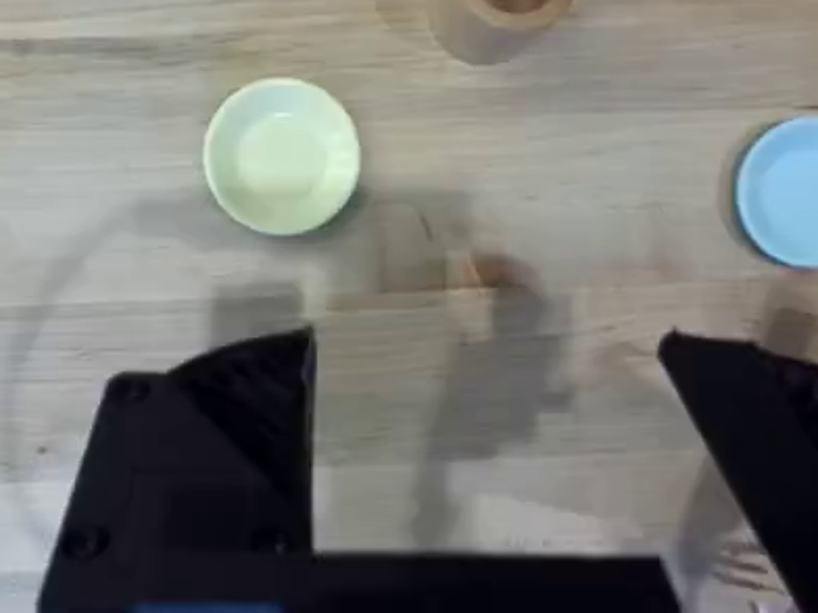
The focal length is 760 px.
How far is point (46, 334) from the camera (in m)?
0.39
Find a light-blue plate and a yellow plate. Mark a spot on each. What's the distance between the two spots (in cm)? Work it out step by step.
Light-blue plate: at (810, 190), depth ≈ 40.6 cm
Yellow plate: at (280, 134), depth ≈ 39.2 cm
Gap across the image ≈ 28.4 cm
Depth gap = 40.6 − 39.2 = 1.4 cm
Distance = √(gap across the image² + depth gap²) = √(28.4² + 1.4²) = 28.4 cm
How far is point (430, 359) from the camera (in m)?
0.40
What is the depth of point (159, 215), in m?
0.40
